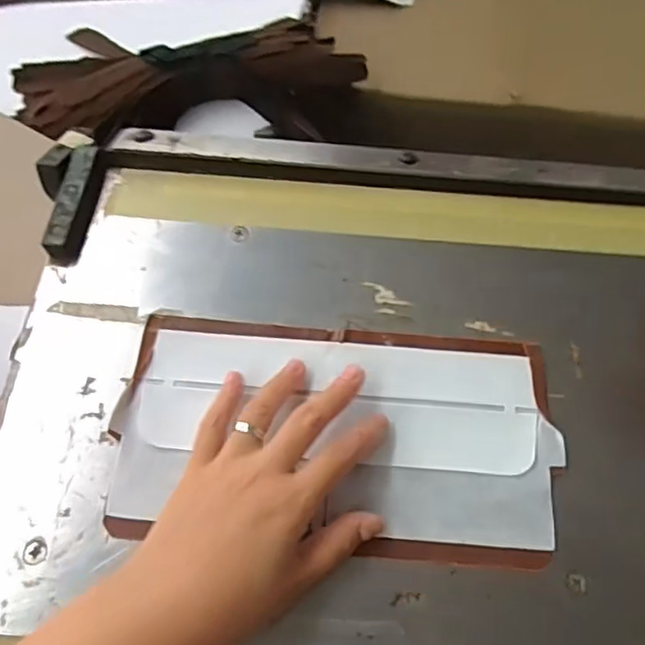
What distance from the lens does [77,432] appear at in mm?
334

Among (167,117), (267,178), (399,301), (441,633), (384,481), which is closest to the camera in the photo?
(441,633)

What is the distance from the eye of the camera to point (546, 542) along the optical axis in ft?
1.023

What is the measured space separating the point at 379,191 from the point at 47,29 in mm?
467

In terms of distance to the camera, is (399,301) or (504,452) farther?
(399,301)

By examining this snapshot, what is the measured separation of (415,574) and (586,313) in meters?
0.188

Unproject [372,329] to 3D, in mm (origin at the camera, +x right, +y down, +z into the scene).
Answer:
(29, 4, 366)

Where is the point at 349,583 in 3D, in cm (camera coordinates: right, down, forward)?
(1.3, 12.8, 30.2)

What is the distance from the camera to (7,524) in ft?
1.020

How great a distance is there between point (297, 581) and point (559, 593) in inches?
5.13

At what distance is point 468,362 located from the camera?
358 mm

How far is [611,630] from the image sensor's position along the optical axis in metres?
0.296

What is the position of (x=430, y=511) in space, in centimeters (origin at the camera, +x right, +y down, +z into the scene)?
(5.6, 9.8, 31.9)

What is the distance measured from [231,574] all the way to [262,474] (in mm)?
44

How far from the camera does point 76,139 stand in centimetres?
42.2

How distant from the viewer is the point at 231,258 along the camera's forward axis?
39.1 cm

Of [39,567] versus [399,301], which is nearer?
[39,567]

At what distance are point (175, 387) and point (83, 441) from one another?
0.055m

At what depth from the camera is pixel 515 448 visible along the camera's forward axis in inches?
13.12

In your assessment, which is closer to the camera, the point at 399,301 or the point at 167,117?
the point at 399,301

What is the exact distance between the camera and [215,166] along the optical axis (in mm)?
412

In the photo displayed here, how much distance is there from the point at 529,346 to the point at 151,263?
236mm

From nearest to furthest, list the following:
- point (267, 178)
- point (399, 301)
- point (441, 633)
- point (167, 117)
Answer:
point (441, 633) < point (399, 301) < point (267, 178) < point (167, 117)
